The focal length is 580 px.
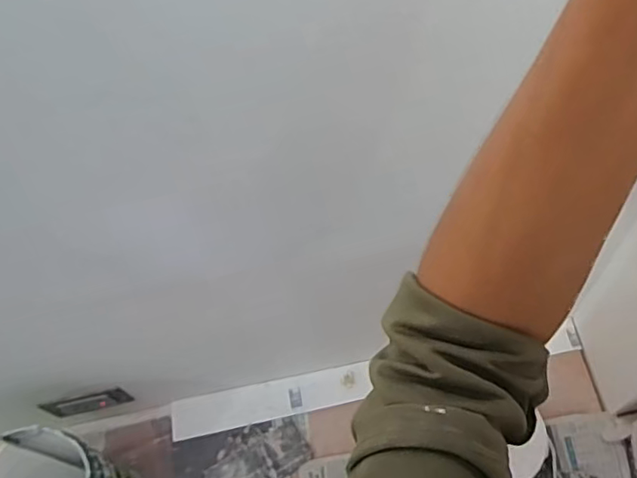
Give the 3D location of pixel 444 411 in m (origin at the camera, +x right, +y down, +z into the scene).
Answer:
(0.053, 0.072, 0.233)

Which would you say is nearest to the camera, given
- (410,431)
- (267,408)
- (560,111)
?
(560,111)

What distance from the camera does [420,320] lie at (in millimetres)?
255

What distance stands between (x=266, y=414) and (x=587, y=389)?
0.563m

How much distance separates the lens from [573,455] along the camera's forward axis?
89.3cm

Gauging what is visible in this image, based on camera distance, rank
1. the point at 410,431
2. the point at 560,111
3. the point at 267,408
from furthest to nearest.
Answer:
the point at 267,408 > the point at 410,431 > the point at 560,111

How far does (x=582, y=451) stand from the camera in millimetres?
893

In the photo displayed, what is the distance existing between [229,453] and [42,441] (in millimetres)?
256

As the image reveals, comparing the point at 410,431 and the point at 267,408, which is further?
the point at 267,408

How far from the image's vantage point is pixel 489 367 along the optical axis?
0.809 ft

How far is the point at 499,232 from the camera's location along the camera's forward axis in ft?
0.753

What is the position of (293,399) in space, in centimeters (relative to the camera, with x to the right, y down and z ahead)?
(-3.6, 27.5, 100.3)

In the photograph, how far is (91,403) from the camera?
95.0 cm

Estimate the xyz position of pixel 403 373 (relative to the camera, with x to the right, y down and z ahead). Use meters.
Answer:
(0.039, 0.060, 0.255)

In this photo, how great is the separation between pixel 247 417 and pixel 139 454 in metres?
0.170

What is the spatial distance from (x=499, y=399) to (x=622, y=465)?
2.681ft

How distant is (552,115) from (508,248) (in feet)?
0.190

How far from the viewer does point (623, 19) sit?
0.574ft

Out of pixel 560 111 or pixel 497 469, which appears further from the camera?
pixel 497 469

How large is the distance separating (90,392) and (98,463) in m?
0.156

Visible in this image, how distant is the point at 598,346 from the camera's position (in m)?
0.933

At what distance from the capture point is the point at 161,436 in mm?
984
